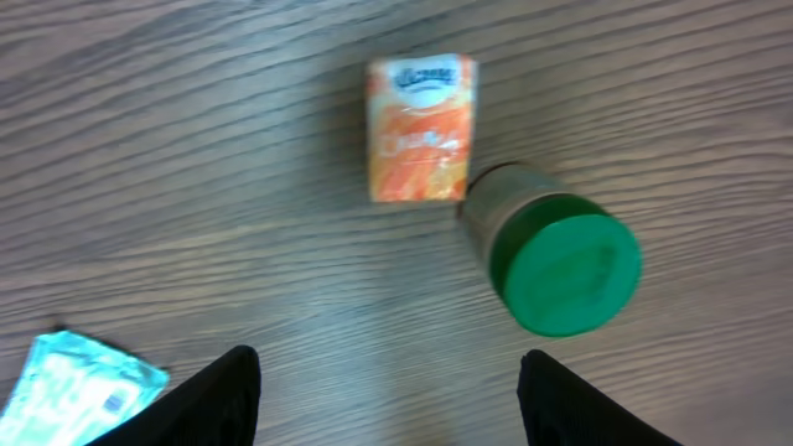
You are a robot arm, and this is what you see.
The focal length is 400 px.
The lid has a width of 63 millimetres.
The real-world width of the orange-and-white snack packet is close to 54 millimetres.
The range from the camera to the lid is 181 millimetres.
